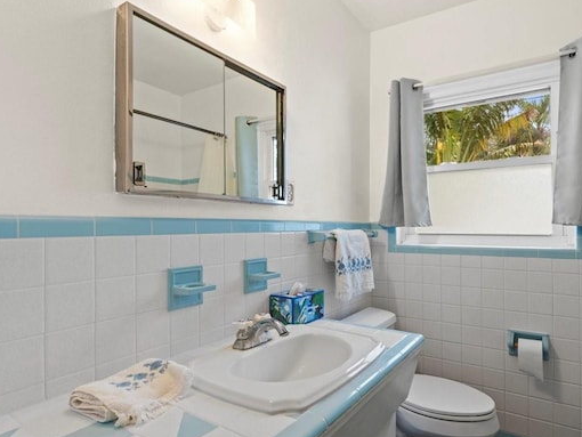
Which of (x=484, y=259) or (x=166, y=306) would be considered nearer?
(x=166, y=306)

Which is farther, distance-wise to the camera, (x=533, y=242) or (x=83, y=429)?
(x=533, y=242)

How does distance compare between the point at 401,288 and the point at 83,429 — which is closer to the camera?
the point at 83,429

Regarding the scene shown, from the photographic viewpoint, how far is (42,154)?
2.92 ft

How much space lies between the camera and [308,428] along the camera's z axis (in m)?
0.70

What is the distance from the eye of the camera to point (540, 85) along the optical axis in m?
1.85

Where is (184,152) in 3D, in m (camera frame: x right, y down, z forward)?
(-0.33, -0.21, 1.19)

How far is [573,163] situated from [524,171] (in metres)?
0.31

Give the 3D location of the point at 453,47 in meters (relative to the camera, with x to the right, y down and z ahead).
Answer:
(0.93, -0.98, 2.05)

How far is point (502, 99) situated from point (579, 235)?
0.83 metres

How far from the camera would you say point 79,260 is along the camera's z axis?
93cm

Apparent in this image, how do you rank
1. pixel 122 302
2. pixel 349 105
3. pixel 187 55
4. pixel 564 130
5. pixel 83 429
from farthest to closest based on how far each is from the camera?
pixel 349 105 → pixel 564 130 → pixel 187 55 → pixel 122 302 → pixel 83 429

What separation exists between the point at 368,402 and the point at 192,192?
0.80 m

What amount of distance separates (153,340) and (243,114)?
2.74 ft

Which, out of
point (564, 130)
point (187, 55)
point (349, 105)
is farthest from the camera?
point (349, 105)

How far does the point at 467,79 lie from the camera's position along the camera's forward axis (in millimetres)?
2005

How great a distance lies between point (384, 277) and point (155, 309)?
4.94ft

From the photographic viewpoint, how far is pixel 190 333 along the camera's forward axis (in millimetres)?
1181

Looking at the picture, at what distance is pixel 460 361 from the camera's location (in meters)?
1.97

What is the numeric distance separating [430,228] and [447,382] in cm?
86

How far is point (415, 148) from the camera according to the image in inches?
81.4

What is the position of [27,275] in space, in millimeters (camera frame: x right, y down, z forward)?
(-575, 126, 845)

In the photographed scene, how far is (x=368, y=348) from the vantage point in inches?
43.9
